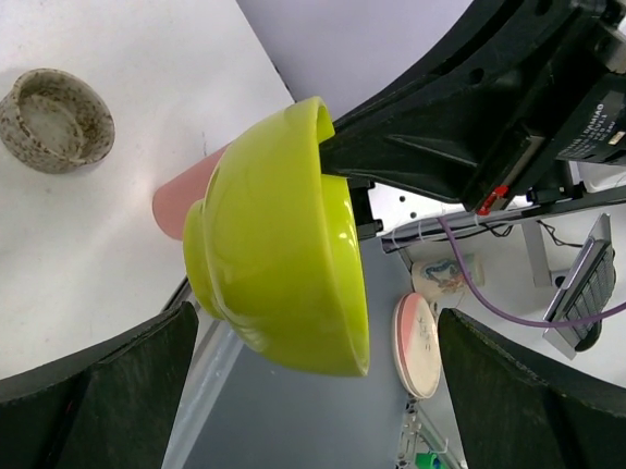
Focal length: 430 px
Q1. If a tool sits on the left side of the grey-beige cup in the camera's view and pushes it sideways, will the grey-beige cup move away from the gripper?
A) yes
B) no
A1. B

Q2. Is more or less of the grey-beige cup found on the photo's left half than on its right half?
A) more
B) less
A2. A

